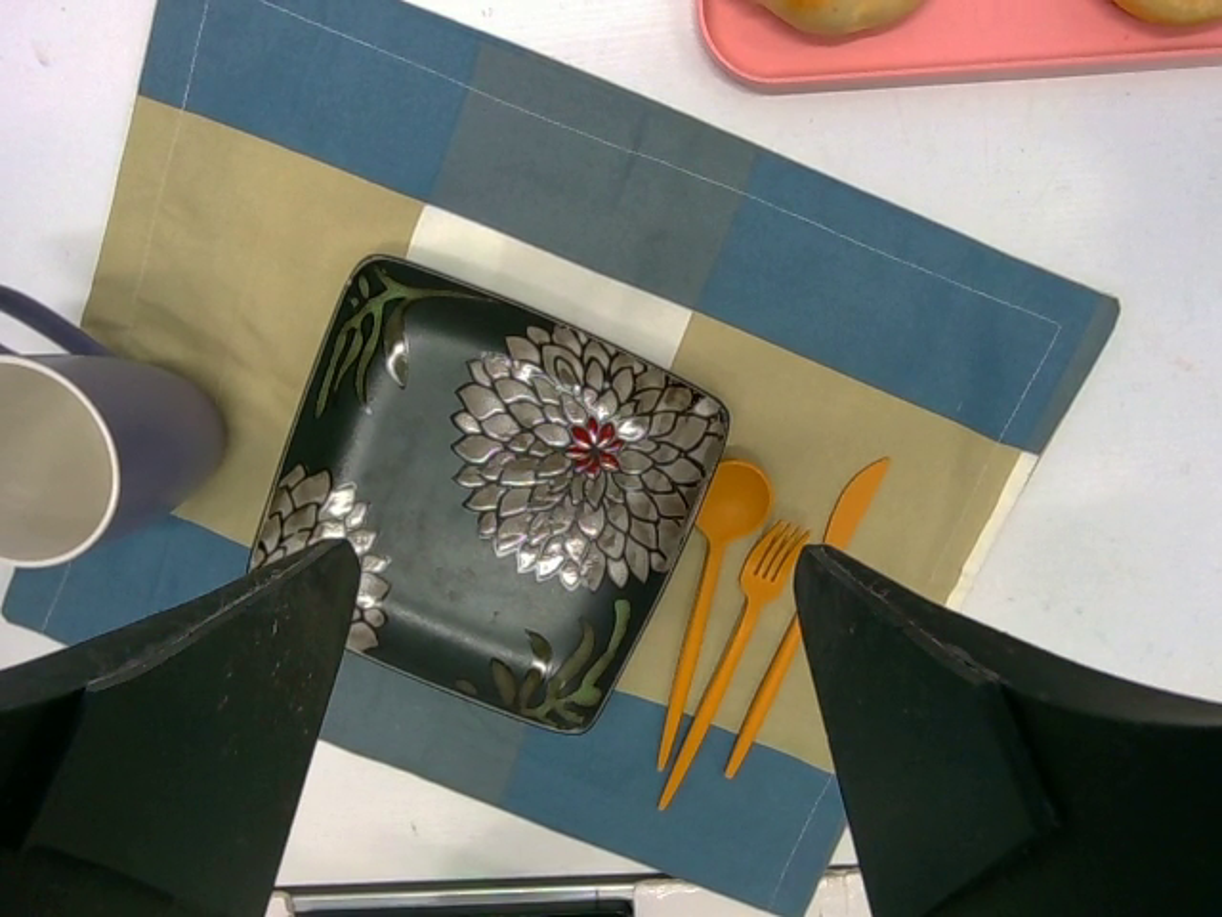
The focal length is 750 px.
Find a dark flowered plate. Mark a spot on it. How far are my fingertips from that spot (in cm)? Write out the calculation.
Where the fingertips would meet: pixel (575, 555), depth ≈ 14.9 cm
Dark flowered plate: pixel (440, 612), depth ≈ 38.4 cm
Forward = object depth - fingertip depth = 38.4 - 14.9 = 23.5 cm
Right of the fingertips ≈ -7.9 cm
Down from the fingertips ≈ 5.6 cm
Total distance = √(forward² + right² + down²) = √(23.5² + (-7.9)² + 5.6²) = 25.4 cm
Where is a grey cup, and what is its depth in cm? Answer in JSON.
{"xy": [77, 459], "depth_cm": 35.0}
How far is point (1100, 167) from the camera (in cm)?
34.2
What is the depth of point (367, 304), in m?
0.345
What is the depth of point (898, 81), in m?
0.333
